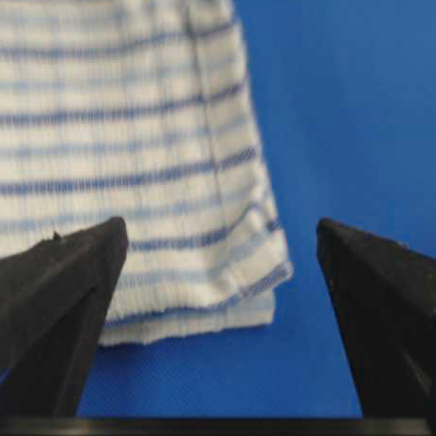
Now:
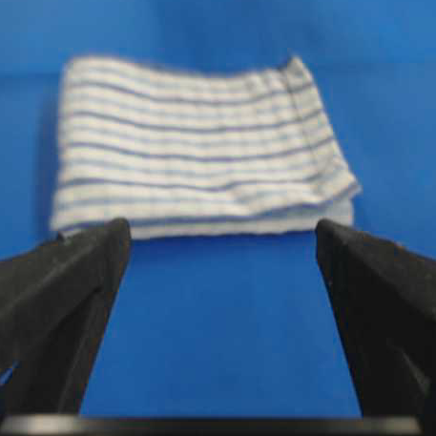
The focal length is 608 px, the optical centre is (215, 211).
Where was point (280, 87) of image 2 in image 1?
[175, 23]
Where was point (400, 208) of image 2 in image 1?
hidden
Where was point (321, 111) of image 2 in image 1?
[242, 86]
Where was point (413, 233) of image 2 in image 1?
hidden
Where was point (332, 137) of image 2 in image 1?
[256, 149]
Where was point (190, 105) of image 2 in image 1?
[2, 58]
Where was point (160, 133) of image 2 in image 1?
out of view
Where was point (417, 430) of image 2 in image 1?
on the gripper
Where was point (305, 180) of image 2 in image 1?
[198, 243]
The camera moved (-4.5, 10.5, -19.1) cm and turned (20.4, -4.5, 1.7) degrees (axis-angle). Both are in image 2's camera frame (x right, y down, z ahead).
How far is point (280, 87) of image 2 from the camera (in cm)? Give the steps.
Match in image 1: (175, 23)
Lens distortion: small
Without the rotation = (175, 23) rotated by (-20.4, 4.5, -1.7) degrees = (222, 246)
Parallax in y = 246 - 87 = 159 px
Pixels from centre = 246 - 211 = 35 px
Depth = (focal length * move down - pixels from centre * move ahead) / parallax = (608 * 10.5 - 35 * (-19.1)) / 159 = (6384 - (-668.5)) / 159 = 7052.5 / 159 = 44.4 cm
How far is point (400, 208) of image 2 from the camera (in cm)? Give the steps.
Match in image 1: hidden, so can't triangulate
Depth by eye: about 38.0 cm
